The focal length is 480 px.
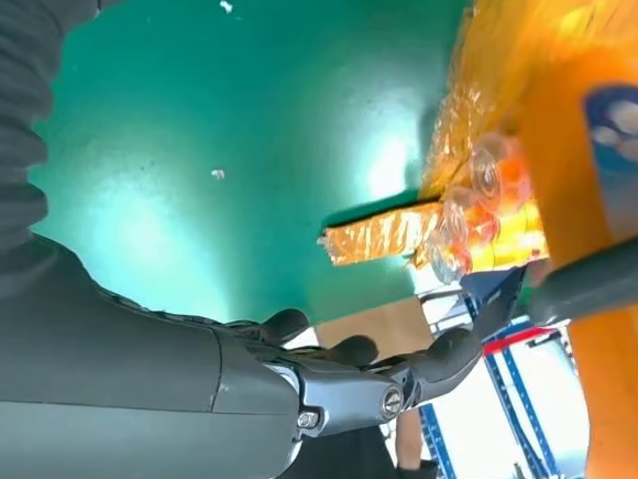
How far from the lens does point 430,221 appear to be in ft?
1.537

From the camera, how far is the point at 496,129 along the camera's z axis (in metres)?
0.346

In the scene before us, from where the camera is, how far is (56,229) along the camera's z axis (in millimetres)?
329

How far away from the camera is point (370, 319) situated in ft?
2.936

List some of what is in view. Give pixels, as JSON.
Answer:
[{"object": "held bottle", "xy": [628, 192]}]

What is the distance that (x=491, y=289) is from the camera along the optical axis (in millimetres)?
724
